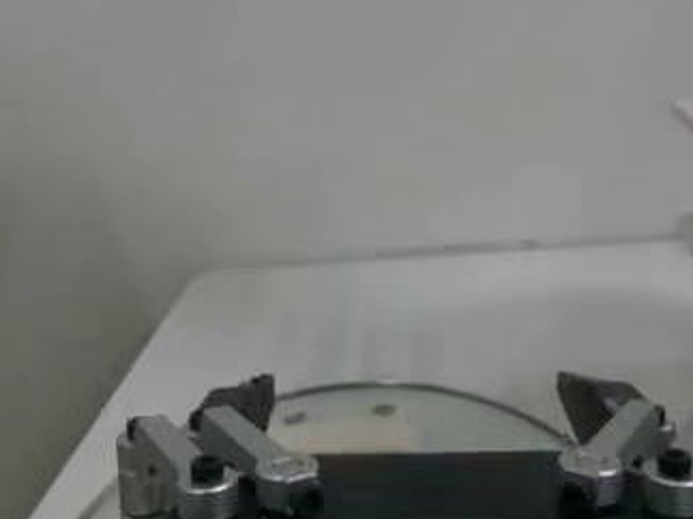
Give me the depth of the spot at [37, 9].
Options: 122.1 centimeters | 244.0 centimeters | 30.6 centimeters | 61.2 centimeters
61.2 centimeters
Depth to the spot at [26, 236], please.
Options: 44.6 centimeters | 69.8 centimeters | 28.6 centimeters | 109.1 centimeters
69.8 centimeters
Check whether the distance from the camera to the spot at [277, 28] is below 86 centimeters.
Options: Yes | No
Yes
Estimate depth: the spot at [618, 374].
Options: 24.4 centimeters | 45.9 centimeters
45.9 centimeters
